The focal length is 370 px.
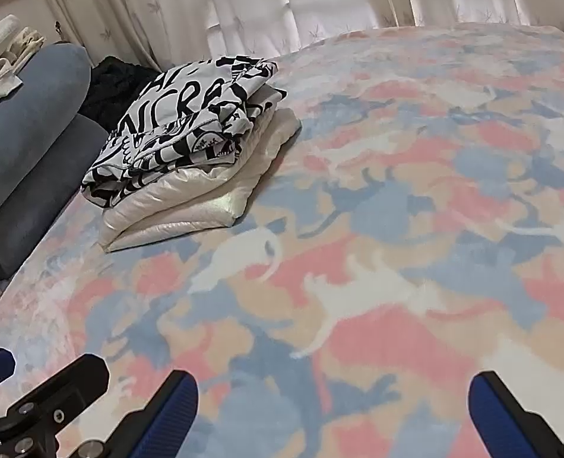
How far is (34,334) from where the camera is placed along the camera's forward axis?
0.491 m

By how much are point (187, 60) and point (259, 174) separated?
1163 mm

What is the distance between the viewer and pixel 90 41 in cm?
139.0

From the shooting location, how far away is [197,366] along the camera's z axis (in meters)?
0.342

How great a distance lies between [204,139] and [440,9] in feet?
3.874

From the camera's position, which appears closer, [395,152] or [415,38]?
[395,152]

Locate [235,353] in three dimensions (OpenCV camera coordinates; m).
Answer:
(-0.048, 0.120, 0.339)

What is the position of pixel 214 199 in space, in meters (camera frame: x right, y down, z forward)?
(-0.097, -0.042, 0.509)

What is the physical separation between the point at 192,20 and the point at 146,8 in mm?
209

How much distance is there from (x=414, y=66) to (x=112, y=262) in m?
0.761

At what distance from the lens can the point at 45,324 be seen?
499 mm

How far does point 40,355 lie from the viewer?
442mm

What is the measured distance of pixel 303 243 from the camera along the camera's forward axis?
1.423 ft

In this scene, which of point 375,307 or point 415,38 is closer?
point 375,307

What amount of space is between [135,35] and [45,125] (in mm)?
777

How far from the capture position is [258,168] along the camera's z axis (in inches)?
21.97

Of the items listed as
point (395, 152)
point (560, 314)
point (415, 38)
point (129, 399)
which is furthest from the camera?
point (415, 38)

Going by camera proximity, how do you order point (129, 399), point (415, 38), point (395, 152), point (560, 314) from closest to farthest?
1. point (560, 314)
2. point (129, 399)
3. point (395, 152)
4. point (415, 38)

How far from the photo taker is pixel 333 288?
0.365m

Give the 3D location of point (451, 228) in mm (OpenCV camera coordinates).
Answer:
(187, -4, 372)

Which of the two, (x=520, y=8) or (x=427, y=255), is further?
(x=520, y=8)

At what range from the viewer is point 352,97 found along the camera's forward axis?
715mm

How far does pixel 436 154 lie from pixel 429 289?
0.809 feet
